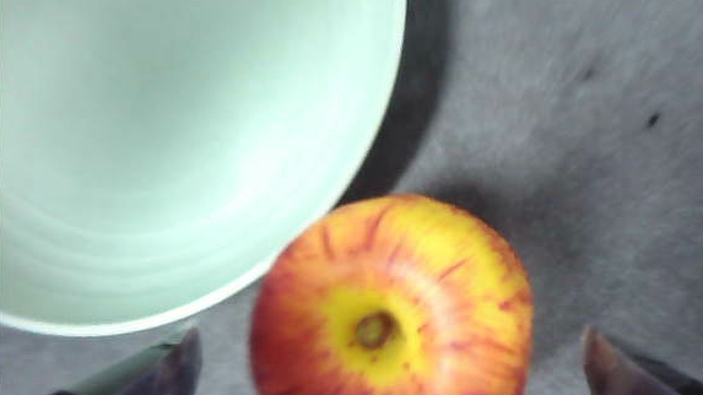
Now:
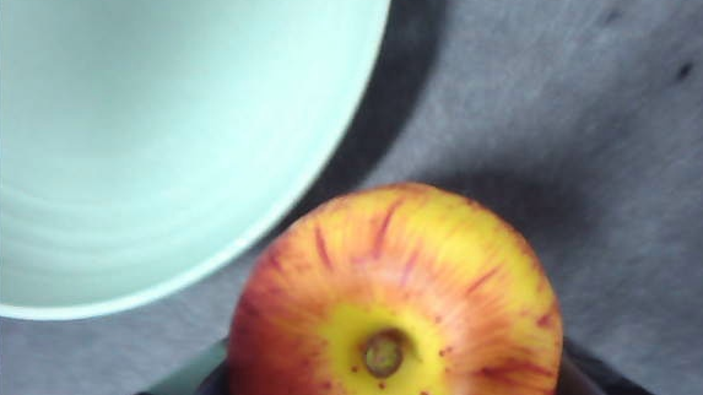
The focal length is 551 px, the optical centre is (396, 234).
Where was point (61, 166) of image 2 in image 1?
[100, 198]
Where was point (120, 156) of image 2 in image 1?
[154, 190]
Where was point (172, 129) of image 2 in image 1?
[202, 167]
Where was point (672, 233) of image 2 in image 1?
[648, 261]
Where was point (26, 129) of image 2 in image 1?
[69, 166]
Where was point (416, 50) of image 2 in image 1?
[420, 101]
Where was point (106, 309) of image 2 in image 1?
[138, 324]
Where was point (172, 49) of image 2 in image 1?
[205, 98]
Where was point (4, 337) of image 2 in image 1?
[33, 357]
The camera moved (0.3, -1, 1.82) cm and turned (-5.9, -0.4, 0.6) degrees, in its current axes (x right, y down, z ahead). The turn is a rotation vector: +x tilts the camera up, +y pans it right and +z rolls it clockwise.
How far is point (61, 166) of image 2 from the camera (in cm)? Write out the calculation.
In image 1: (100, 198)
Lens distortion: small
Corrected for the turn = (100, 198) rotated by (5.9, 0.4, -0.6) degrees = (101, 144)
Disparity in x = 101 - 61 = 40 px
Pixels from centre = 101 - 396 = -295 px
Depth = (focal length × move right - pixels from centre × move ahead) / disparity = (551 × 0.3 - (-295) × 1.82) / 40 = (165.3 - (-536.9)) / 40 = 702.2 / 40 = 17.6 cm
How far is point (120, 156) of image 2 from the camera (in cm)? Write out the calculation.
In image 1: (154, 190)
Lens distortion: small
Corrected for the turn = (154, 190) rotated by (5.9, 0.4, -0.6) degrees = (155, 135)
Disparity in x = 155 - 120 = 35 px
Pixels from centre = 155 - 396 = -241 px
Depth = (focal length × move right - pixels from centre × move ahead) / disparity = (551 × 0.3 - (-241) × 1.82) / 35 = (165.3 - (-438.62)) / 35 = 603.92 / 35 = 17.3 cm
